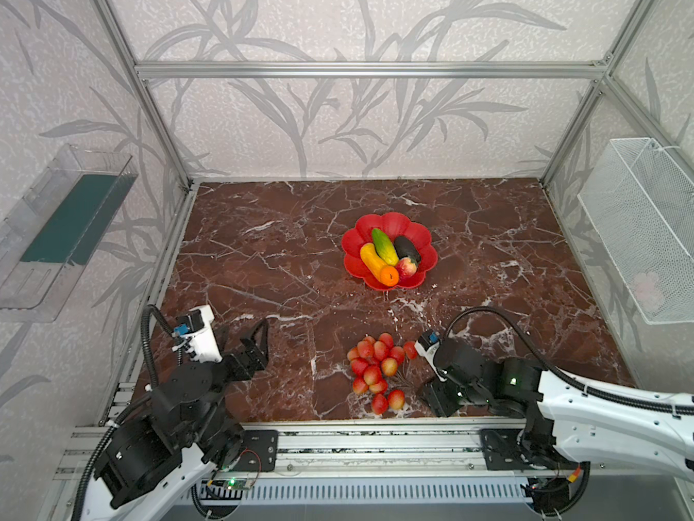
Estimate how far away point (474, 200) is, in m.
1.192
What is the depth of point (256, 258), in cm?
105.3
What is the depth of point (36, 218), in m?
0.687
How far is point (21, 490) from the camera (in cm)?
66.1
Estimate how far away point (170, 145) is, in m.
1.126
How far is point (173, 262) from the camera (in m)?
1.043
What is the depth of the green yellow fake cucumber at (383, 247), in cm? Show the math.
Endpoints: (372, 229), (394, 265)
Actual size ≈ 11.7 cm
Size in pixels = √((394 − 372)² + (265 − 229)²) = 42 px
Focal length ≈ 380 px
Distance = focal length × actual size ÷ size in pixels = 380 × 11.7 ÷ 42 = 105.9 cm
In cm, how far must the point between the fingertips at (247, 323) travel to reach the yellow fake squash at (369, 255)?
39.6
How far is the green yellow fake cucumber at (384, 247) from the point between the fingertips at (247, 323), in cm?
43.6
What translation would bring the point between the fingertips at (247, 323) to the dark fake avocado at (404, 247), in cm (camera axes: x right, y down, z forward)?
33.8, -11.4, 30.9
